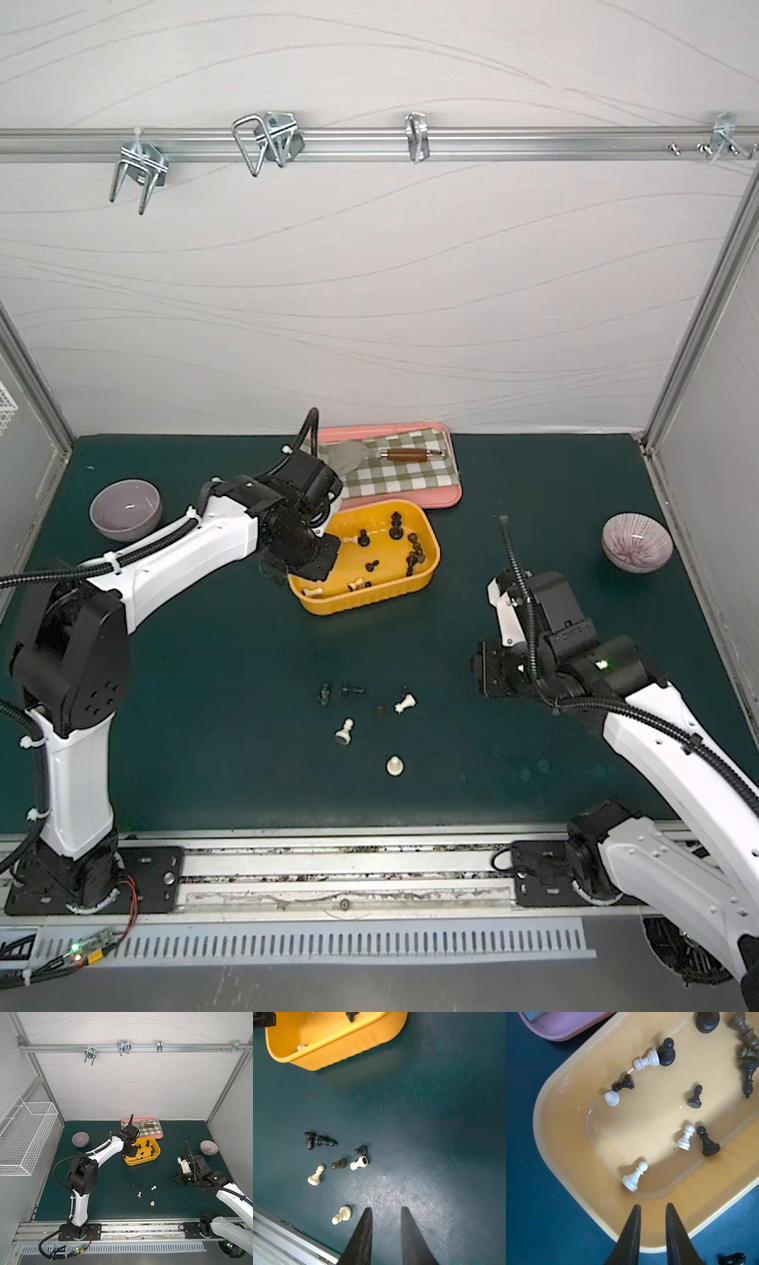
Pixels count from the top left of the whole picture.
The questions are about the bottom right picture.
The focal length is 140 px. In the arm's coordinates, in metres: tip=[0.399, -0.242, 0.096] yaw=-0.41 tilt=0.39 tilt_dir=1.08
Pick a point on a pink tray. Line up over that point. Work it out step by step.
Pink tray: pixel (566, 1029)
Where the gripper would land: (651, 1173)
Error right in the picture ≈ -0.093 m
Error up in the picture ≈ 0.154 m
Picture right, in the arm's axes = (cos(yaw), sin(yaw)) = (cos(-0.41), sin(-0.41)) = (0.917, -0.399)
Picture up, in the arm's axes = (-sin(yaw), cos(yaw)) = (0.399, 0.917)
Move = error right × picture right + error up × picture up = -0.093 × (0.917, -0.399) + 0.154 × (0.399, 0.917) = (-0.024, 0.178) m
Goal = tip + move = (0.399, -0.242) + (-0.024, 0.178) = (0.375, -0.064) m
Length of the move = √((-0.024)² + 0.178²) = 0.180 m
Lined up already (within 0.02 m)? 0.180 ≥ 0.02, so no
